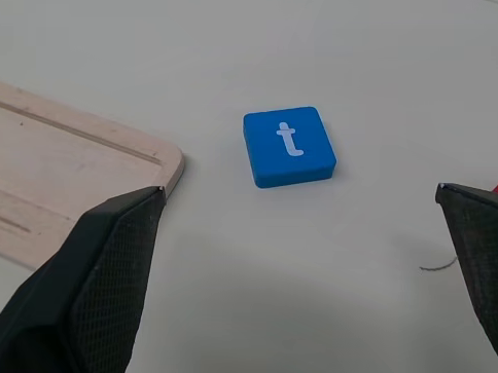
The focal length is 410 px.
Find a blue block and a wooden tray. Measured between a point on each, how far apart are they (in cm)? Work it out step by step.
Blue block: at (290, 151), depth ≈ 16.1 cm
Wooden tray: at (27, 161), depth ≈ 15.9 cm
Offset across the image ≈ 10.4 cm
Depth offset = 16.1 − 15.9 = 0.2 cm
Total distance = √(offset across the image² + depth offset²) = √(10.4² + 0.2²) = 10.4 cm
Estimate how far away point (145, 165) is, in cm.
16.4
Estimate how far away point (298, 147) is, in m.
0.163
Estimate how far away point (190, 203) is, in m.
0.157
